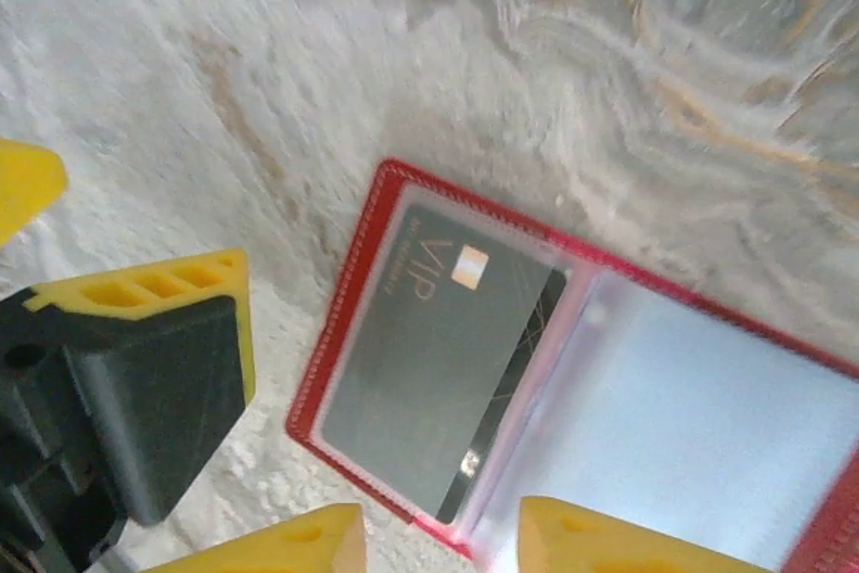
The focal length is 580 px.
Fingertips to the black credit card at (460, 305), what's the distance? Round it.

9cm

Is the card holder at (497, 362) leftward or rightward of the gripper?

right

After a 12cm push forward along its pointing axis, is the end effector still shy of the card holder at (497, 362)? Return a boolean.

false

